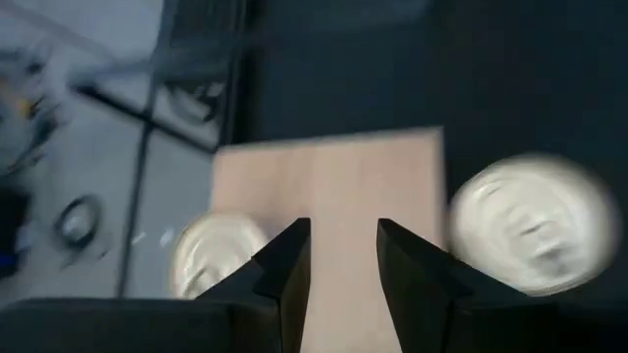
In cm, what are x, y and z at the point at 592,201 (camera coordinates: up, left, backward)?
(-1.5, -17.1, -19.3)

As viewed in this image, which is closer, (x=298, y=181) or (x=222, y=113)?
(x=298, y=181)

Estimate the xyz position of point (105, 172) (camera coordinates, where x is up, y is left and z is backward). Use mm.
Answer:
(20, 1072, -1639)

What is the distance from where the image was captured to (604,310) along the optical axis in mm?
211

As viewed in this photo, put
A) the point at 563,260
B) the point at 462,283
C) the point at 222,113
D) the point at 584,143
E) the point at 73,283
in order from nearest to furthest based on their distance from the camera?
1. the point at 462,283
2. the point at 563,260
3. the point at 584,143
4. the point at 222,113
5. the point at 73,283

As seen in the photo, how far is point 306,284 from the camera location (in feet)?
0.28

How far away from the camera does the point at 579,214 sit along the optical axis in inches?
7.70

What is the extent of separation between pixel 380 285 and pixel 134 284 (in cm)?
150.7

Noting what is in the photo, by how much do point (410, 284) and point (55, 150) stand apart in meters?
2.30

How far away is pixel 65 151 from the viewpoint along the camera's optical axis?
5.860ft

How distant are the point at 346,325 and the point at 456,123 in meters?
0.19

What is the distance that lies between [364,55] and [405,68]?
0.04 m

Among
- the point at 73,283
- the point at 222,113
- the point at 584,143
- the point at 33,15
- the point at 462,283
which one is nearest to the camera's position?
the point at 462,283

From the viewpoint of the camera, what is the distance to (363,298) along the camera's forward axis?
228 millimetres

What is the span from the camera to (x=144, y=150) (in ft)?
5.16

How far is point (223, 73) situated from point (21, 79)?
2542mm

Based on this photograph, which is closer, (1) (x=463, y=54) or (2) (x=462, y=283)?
(2) (x=462, y=283)

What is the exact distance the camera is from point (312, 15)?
0.35 metres

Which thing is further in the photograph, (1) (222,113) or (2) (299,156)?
(1) (222,113)

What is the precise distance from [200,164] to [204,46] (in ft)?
3.65

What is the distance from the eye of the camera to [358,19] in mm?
329

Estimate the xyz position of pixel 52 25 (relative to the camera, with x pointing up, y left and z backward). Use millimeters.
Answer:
(991, 1713, -2103)

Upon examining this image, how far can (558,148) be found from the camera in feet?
0.79
